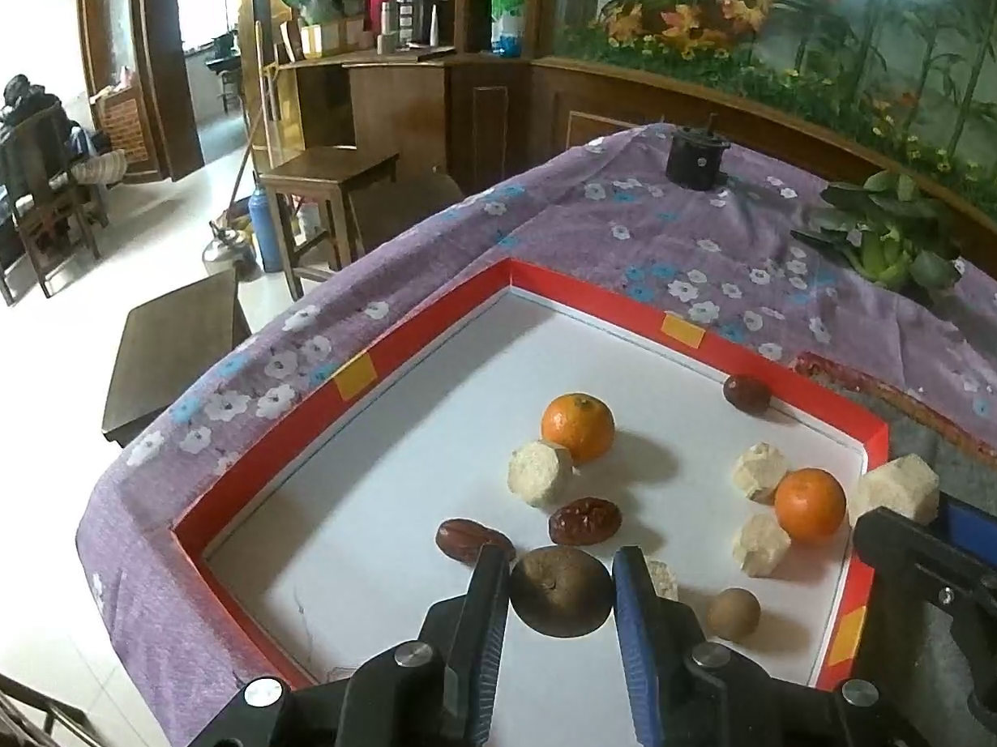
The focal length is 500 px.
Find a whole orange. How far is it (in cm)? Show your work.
Location: (575, 421)
Opposite edges: (549, 403), (609, 447)
Size in pixels = sqrt((609 - 549)^2 + (447 - 403)^2) = 74 px
Physical size ≈ 3.4 cm
Depth = focal length * physical size / size in pixels = 500 * 3.4 / 74 = 23.0 cm
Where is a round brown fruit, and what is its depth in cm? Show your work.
Location: (562, 589)
Opposite edges: (561, 546), (561, 637)
Size in pixels = 637 - 546 = 91 px
Physical size ≈ 2.3 cm
Depth = focal length * physical size / size in pixels = 500 * 2.3 / 91 = 12.6 cm
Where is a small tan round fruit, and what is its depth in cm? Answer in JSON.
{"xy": [737, 611], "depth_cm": 17.2}
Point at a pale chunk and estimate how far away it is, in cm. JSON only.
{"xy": [904, 483], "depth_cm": 12.6}
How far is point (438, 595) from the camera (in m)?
0.191
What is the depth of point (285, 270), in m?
1.420
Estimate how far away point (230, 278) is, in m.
0.771
